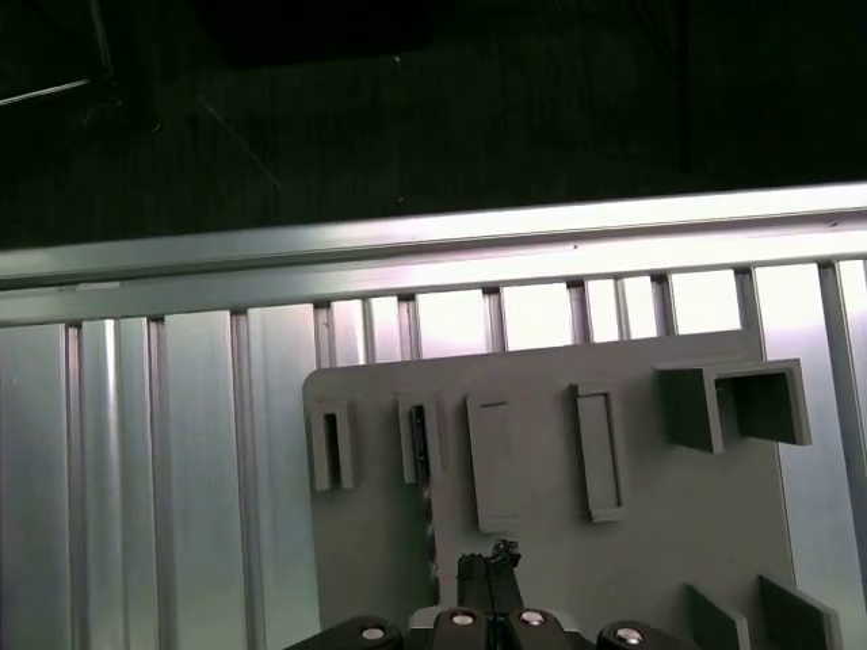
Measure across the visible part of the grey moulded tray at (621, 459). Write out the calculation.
Actual size ≈ 21.0 cm
Opposite edges: (313, 524), (780, 490)
Size in the image = √((780 − 313)² + (524 − 490)²) = 468 px
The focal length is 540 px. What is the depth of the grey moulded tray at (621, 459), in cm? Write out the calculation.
Depth = focal length × actual size / size in the image = 540 × 21.0 / 468 = 24.2 cm
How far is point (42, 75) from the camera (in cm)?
110.4
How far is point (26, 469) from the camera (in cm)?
24.0
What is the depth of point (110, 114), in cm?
108.3
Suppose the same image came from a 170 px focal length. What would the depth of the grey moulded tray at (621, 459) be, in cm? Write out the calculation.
Depth = focal length × actual size / size in the image = 170 × 21.0 / 468 = 7.6 cm
